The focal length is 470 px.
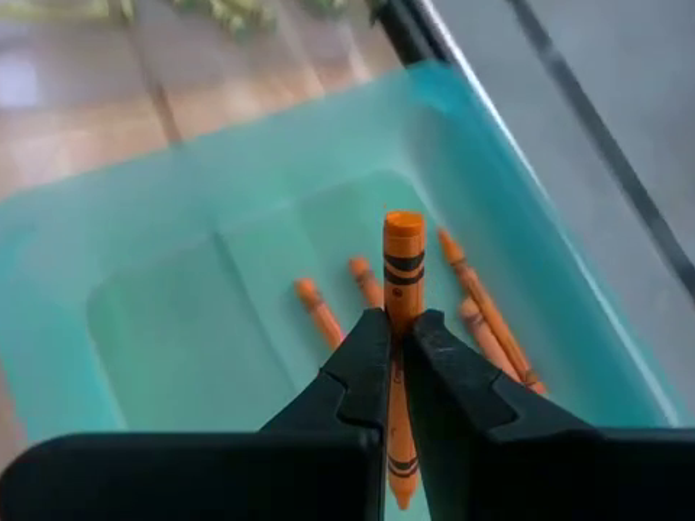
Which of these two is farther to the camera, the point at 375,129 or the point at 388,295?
the point at 375,129

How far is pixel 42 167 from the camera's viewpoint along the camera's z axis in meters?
0.21

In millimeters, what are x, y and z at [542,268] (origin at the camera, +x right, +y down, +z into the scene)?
(87, 4, 208)

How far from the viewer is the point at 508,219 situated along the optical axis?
21.4cm

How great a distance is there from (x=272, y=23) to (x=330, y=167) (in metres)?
0.10

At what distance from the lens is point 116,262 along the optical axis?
20.2 cm

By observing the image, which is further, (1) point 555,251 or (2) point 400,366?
(1) point 555,251

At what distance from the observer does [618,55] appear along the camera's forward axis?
5.318 feet

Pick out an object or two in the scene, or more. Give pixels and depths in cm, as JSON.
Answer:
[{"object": "teal tray", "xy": [190, 311], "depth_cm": 20.4}, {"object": "orange crayon", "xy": [400, 284], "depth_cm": 9.6}]

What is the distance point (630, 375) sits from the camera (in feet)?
0.61

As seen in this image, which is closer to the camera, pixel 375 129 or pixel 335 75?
pixel 375 129

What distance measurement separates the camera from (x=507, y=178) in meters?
0.20

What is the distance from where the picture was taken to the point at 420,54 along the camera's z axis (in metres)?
0.26

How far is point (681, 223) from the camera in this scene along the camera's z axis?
141.2cm

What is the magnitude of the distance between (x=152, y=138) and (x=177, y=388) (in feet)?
0.39

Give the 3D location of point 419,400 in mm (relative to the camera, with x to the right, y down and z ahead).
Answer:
(14, 26, 89)

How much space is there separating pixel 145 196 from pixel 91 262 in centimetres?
4.9

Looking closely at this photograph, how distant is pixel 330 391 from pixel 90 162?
0.652ft
